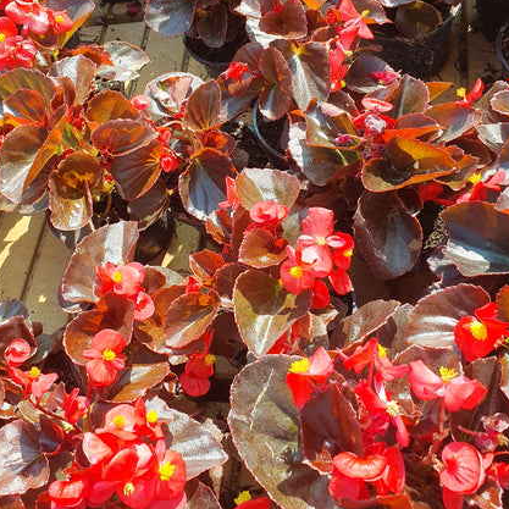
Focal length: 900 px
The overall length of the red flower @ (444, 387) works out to 3.8 centimeters.
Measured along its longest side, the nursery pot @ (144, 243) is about 10.6 centimeters.
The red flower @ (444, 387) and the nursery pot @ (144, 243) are 40.1 centimeters apart.
